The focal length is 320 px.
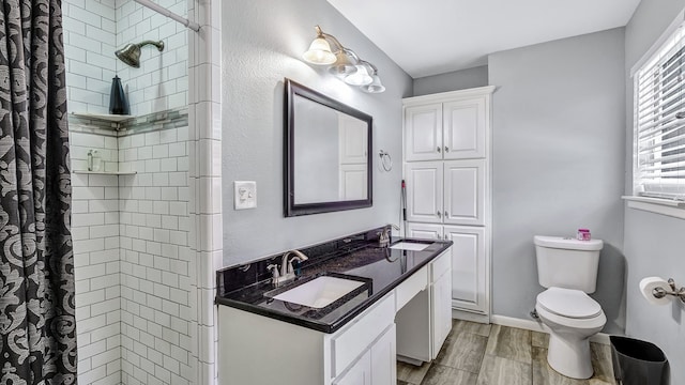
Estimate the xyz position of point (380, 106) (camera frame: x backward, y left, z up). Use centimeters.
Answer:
(-279, -33, 74)

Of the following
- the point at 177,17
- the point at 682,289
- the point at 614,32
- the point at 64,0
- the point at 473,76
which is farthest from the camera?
the point at 473,76

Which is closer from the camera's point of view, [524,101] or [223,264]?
[223,264]

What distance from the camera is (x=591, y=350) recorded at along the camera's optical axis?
2461 mm

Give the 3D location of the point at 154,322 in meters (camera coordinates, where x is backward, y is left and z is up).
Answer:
(-1.64, 0.95, -0.66)

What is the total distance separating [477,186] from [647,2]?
1.59m

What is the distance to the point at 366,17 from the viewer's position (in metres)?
2.28

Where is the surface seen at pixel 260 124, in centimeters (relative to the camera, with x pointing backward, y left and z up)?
(-158, 40, 33)

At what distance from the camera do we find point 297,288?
151 centimetres

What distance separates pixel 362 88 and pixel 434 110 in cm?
99

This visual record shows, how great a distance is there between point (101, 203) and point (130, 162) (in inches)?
10.8

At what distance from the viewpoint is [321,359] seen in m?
1.09

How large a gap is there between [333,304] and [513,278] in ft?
7.37

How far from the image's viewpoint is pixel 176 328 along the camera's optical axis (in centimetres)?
154

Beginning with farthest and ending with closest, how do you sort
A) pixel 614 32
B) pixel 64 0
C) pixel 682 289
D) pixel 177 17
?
pixel 614 32 → pixel 64 0 → pixel 682 289 → pixel 177 17

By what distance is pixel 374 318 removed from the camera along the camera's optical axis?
139cm

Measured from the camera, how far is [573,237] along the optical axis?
260 cm

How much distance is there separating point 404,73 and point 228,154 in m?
2.42

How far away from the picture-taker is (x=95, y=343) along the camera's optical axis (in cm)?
175

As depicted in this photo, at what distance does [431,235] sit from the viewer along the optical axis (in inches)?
123

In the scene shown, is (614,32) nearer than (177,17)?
No

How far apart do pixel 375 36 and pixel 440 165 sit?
4.23ft
